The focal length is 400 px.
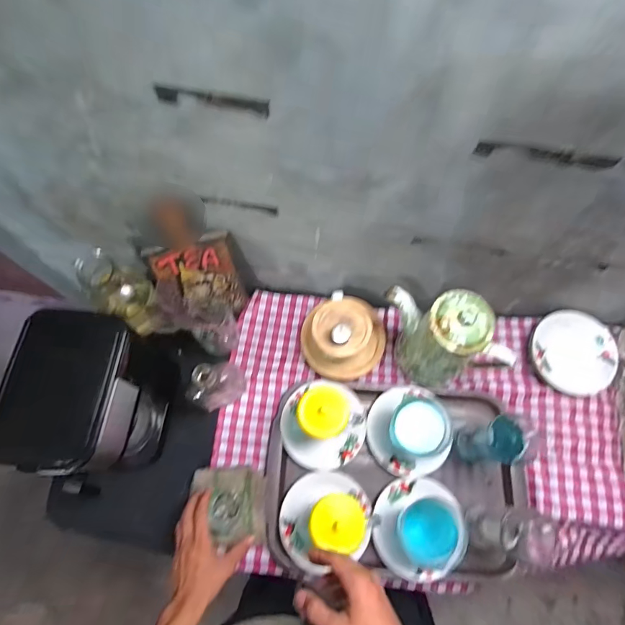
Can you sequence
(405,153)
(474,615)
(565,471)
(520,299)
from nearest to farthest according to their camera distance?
(405,153), (565,471), (520,299), (474,615)

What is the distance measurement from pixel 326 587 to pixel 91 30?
63.7cm

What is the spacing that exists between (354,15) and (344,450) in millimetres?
601

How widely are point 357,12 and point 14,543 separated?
1.50 metres

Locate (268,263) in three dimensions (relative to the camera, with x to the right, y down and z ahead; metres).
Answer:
(-0.079, -0.089, 0.727)

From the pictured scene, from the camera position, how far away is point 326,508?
575 mm

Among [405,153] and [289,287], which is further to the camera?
[289,287]

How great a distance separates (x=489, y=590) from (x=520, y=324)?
933mm

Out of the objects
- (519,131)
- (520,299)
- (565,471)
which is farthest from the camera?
(520,299)

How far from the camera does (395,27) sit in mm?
325

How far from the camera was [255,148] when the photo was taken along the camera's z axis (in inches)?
18.71

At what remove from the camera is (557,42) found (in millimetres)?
324

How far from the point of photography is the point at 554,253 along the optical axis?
588 mm

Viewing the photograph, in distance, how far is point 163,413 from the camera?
2.250ft

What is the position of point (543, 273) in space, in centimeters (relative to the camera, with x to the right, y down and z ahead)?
(36.7, -6.2, 64.1)

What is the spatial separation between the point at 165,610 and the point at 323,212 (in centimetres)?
56.3

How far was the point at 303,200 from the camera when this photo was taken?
562mm

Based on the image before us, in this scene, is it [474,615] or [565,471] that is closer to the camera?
[565,471]

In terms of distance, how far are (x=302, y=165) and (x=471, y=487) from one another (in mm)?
592

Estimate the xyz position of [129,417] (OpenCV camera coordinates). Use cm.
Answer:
(-24.8, 14.2, 54.7)

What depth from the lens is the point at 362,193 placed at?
0.53 meters

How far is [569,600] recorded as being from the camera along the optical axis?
1.18 metres

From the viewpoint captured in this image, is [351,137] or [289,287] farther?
[289,287]
